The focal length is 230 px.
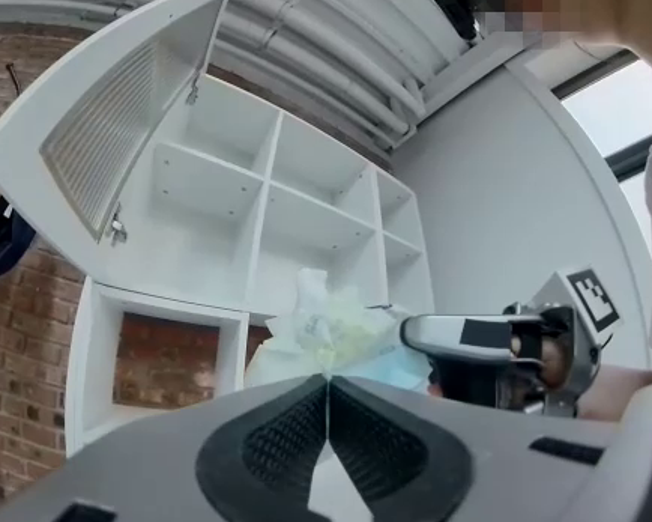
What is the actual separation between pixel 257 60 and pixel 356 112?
671 mm

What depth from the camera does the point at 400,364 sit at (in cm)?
15.5

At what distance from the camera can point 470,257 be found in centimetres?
104.2

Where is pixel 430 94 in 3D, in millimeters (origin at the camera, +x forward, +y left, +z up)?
(1335, -749, 1201)

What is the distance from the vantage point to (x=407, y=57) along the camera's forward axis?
122.0cm

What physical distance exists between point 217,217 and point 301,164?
1.348ft

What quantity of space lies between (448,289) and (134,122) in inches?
52.12

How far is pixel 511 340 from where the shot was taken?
12.5 centimetres

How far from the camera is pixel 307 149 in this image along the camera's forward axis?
0.82 meters

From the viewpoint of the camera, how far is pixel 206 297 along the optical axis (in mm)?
602

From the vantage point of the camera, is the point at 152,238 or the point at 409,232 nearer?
the point at 152,238

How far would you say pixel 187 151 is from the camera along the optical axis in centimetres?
43.9

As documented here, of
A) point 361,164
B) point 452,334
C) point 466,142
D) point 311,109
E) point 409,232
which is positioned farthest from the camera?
point 311,109

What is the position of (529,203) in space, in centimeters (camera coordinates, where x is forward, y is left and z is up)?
(84.0, -95.3, 27.0)

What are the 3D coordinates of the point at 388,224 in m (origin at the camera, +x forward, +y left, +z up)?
(1.112, -0.313, 0.182)

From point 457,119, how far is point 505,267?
104.5 cm

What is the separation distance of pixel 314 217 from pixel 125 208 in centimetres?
49.4

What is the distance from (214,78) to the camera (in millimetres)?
545

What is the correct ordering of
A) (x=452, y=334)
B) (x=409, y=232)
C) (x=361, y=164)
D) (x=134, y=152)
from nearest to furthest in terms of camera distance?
(x=452, y=334) < (x=134, y=152) < (x=361, y=164) < (x=409, y=232)

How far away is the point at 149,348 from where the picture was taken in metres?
0.51

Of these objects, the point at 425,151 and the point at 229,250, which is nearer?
the point at 229,250

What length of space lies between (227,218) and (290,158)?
14.26 inches

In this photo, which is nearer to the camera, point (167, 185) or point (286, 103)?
point (167, 185)
